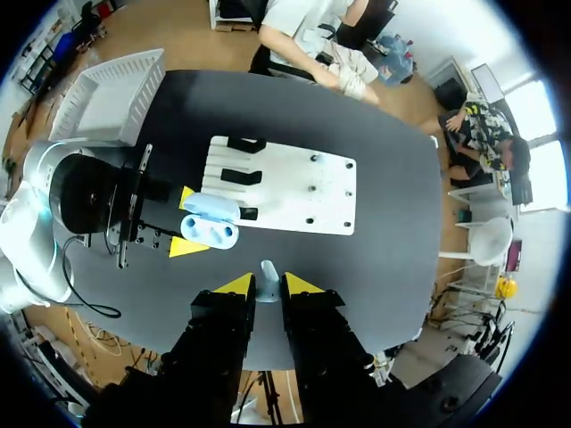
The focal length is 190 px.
What distance separates point <194, 118> from the camera, in cm?
Answer: The depth is 33.3 centimetres.
Of point <199, 155> and point <367, 152>, which is a longer way from the camera?
Answer: Point <367, 152> is farther.
What's farther from the viewpoint: point <293, 193> or point <407, 125>?
Answer: My answer is point <407, 125>.
